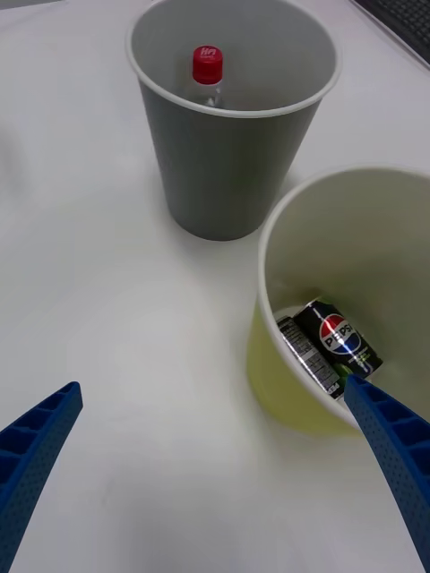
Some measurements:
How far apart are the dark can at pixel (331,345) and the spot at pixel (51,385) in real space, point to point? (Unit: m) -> Approximately 0.319m.
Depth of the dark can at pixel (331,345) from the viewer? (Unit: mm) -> Approximately 394mm.
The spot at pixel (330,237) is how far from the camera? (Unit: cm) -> Approximately 33.7cm.
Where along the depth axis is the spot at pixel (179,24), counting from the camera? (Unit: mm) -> Approximately 383mm.
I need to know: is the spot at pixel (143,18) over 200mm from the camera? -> Yes.
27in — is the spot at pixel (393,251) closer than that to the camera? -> Yes.
